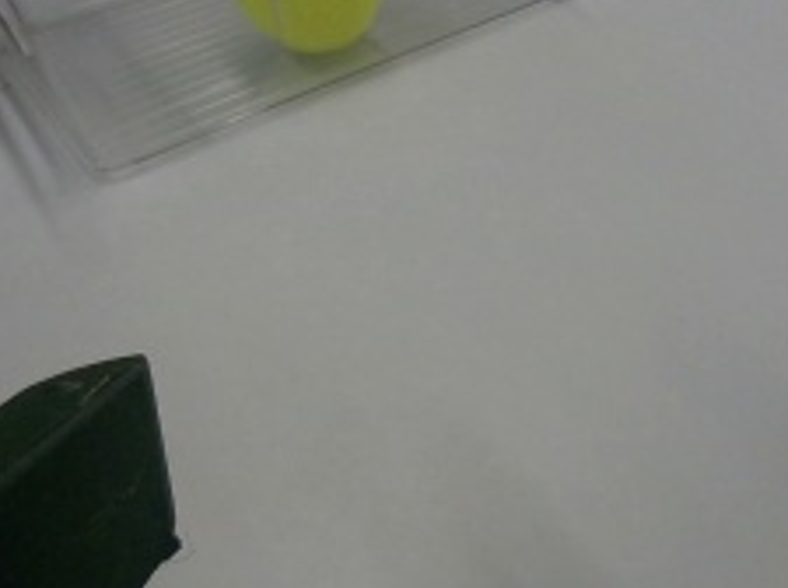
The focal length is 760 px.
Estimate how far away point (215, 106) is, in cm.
33.1
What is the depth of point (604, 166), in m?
0.295
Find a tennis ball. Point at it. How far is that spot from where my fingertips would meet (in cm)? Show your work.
Where the fingertips would meet: at (548, 453), depth: about 11.2 cm
Tennis ball: at (306, 22), depth: about 32.5 cm
Forward = object depth - fingertip depth = 32.5 - 11.2 = 21.3 cm
Right of the fingertips: about -8.7 cm
Down from the fingertips: about -16.9 cm
Total distance = sqrt(forward^2 + right^2 + down^2) = sqrt(21.3^2 + (-8.7)^2 + (-16.9)^2) = 28.5 cm
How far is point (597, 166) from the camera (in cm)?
29.5
